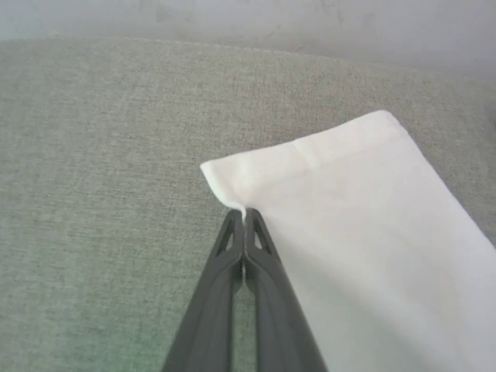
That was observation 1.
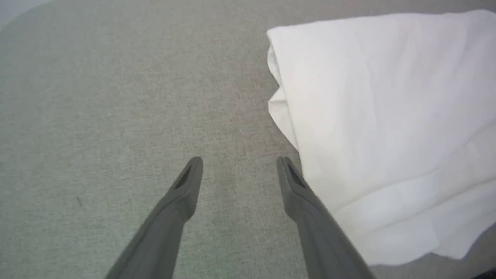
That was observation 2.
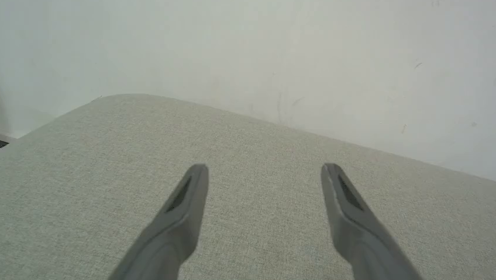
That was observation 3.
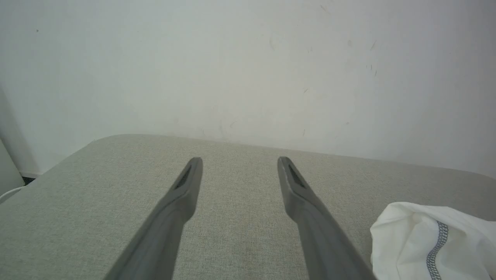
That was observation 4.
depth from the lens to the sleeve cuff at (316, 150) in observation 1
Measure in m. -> 0.167
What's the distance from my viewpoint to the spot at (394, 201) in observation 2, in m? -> 0.139
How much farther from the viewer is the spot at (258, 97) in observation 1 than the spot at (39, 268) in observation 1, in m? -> 0.044
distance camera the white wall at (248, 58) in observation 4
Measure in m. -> 0.500
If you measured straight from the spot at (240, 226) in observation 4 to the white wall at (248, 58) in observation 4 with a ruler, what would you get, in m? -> 0.407
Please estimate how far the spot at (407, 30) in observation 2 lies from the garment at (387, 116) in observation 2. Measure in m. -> 0.093
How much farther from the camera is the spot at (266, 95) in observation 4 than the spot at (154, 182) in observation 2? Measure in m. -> 0.392
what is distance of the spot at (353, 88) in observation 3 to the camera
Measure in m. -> 0.545
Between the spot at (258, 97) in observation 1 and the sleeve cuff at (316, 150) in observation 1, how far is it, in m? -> 0.056
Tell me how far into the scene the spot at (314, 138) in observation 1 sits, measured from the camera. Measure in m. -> 0.170
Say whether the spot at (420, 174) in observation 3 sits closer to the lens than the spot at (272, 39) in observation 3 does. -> yes
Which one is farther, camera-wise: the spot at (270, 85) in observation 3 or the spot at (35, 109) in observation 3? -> spot at (35, 109) in observation 3
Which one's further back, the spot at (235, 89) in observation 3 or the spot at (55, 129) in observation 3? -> spot at (235, 89) in observation 3
